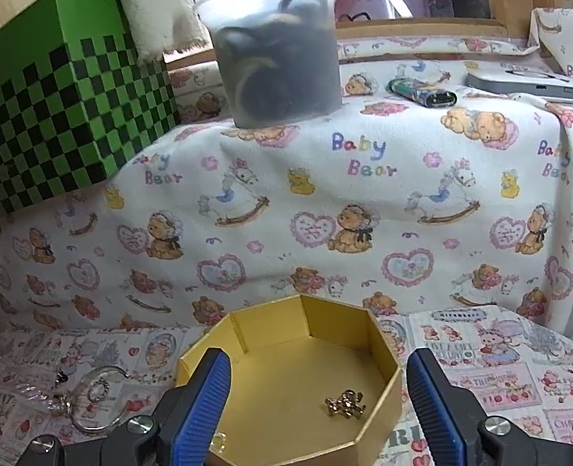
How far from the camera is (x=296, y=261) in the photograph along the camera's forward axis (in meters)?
0.24

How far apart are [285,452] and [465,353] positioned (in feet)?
0.43

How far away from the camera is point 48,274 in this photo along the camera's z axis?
0.28m

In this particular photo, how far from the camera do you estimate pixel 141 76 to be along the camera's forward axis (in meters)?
0.24

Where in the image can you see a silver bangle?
(101, 403)

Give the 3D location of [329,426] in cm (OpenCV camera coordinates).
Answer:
(2.3, 10.8, 17.9)

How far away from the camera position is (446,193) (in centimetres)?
19.8

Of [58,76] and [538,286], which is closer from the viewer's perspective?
[58,76]

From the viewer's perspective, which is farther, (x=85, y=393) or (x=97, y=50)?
(x=85, y=393)

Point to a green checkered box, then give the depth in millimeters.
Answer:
(52, 101), 178 millimeters

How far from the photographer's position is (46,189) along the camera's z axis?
21.2 centimetres

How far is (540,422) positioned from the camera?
144mm

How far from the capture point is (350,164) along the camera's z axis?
20.0 centimetres

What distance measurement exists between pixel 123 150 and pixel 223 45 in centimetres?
9.5

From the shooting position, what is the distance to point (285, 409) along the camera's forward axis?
0.20 m

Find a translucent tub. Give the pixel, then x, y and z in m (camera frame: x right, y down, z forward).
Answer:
[276, 49], at (-0.008, -0.109, 0.193)

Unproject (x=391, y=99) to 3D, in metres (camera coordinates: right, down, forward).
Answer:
(0.071, -0.095, 0.231)

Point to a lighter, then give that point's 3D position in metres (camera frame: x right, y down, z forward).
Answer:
(422, 90), at (0.085, -0.094, 0.207)

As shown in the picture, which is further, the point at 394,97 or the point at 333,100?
the point at 394,97

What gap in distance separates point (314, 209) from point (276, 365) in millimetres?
107

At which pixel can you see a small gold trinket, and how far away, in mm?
[346,403], 189 mm
